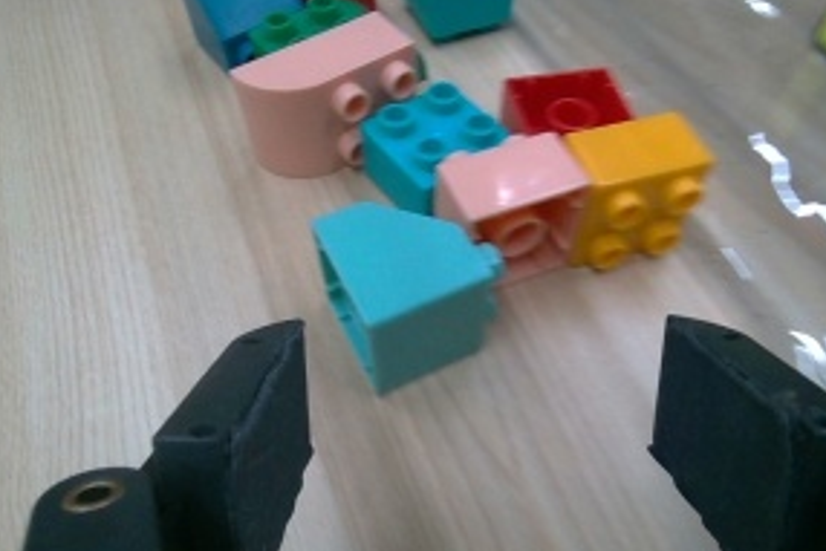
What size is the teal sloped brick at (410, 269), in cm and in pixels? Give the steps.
Physical span ≈ 4.1 cm
Edge pixels: (380, 205), (453, 362)
Apparent span = √((453 - 380)² + (362 - 205)²) = 173 px
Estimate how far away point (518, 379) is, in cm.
15.4
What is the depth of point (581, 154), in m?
0.151
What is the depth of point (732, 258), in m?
0.175
